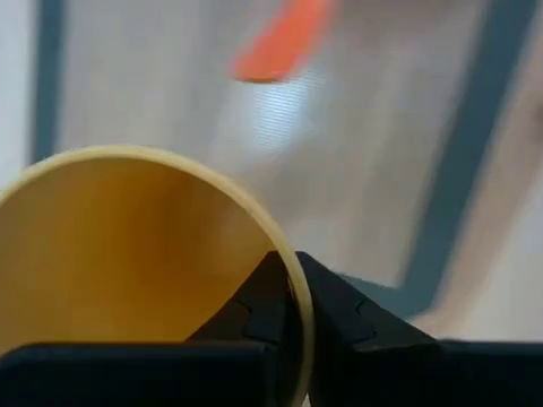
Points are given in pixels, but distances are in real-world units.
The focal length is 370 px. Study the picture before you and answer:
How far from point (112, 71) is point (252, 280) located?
0.21 meters

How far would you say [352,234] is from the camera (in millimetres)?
221

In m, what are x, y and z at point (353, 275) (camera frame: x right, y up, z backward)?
(0.050, -0.044, -0.225)

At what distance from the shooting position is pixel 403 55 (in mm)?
198

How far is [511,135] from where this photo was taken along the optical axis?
194 mm

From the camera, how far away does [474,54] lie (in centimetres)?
19.1

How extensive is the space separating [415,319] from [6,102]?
0.32 meters

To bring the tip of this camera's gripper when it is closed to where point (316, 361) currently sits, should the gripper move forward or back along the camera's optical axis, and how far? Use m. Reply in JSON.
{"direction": "back", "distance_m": 0.033}

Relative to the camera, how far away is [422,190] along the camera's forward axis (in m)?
0.21

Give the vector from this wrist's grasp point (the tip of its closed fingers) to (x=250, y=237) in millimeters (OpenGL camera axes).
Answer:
(-14, 6, -44)

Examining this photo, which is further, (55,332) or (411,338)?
(55,332)

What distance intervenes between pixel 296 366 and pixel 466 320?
0.585 feet

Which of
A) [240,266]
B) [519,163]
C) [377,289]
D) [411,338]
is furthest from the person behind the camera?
[377,289]

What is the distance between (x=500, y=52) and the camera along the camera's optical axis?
0.19 m

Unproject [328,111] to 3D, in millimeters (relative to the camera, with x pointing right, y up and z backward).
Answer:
(32, 53, -211)

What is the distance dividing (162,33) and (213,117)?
61 millimetres

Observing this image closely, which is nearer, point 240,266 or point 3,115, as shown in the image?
point 240,266

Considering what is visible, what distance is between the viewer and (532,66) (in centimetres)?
18.7

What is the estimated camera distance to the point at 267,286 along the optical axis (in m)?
0.08

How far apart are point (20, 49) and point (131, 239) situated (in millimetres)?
207

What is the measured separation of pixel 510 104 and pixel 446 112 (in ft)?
0.10

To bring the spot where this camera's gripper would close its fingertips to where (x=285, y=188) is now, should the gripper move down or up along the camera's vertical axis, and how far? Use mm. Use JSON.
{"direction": "up", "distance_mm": 29}

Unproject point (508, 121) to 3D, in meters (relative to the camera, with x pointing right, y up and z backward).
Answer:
(0.122, 0.042, -0.193)

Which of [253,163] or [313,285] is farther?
[253,163]

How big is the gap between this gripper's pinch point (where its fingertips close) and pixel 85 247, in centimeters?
6.6

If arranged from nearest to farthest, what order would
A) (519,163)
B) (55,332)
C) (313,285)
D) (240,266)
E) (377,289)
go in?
(313,285) → (55,332) → (240,266) → (519,163) → (377,289)

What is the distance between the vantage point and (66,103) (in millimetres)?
247
